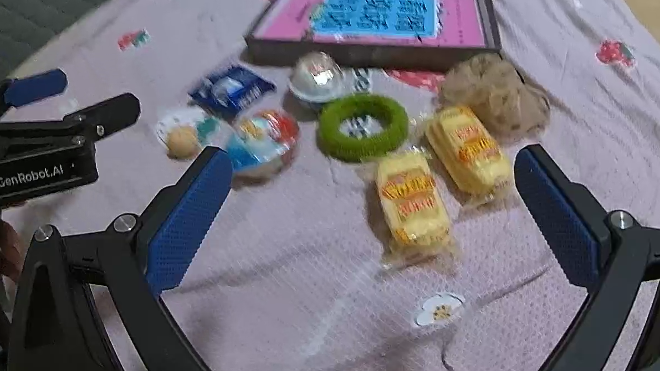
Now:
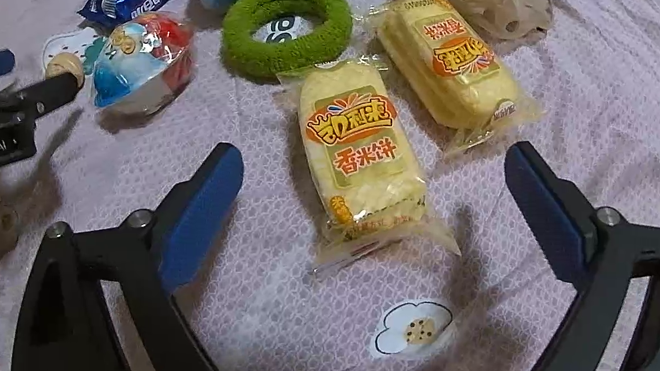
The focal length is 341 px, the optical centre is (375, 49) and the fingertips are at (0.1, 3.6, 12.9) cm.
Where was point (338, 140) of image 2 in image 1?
[401, 197]
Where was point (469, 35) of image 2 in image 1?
[483, 135]
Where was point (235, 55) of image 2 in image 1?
[331, 144]
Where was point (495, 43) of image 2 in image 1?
[504, 137]
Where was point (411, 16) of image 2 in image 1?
[447, 123]
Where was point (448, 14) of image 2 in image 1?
[471, 121]
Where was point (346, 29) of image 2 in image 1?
[404, 130]
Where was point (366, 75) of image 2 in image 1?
[418, 160]
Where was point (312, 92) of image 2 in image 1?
[385, 170]
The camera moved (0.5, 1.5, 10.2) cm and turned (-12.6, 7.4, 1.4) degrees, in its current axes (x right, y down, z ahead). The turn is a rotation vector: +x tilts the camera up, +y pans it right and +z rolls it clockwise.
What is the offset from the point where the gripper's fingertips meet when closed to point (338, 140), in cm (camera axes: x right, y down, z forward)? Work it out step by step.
Same point in image 1: (401, 197)
Lens distortion: too large to triangulate
Depth by eye ≈ 12.6 cm
Right of the camera = (x - centre x) · depth / focal length = (338 - 375) · 12.6 / 341 = -1.4 cm
Down from the camera = (y - centre y) · depth / focal length = (140 - 49) · 12.6 / 341 = 3.4 cm
From the fingertips = (right, down, depth) - fingertips = (-1.4, 3.4, 12.6) - (0.1, 3.6, 12.9) = (-1.5, -0.2, -0.3) cm
If I closed now, would that point be between the fingertips? yes
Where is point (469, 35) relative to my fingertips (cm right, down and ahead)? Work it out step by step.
Same point in image 1: (483, 135)
Lens distortion: too large to triangulate
Depth by eye ≈ 16.5 cm
Right of the camera ≈ 4.7 cm
Down from the camera ≈ -0.7 cm
From the fingertips = (right, down, depth) - fingertips = (4.7, -0.7, 16.5) - (0.1, 3.6, 12.9) = (4.6, -4.3, 3.6) cm
If I closed now, would that point be between the fingertips? no
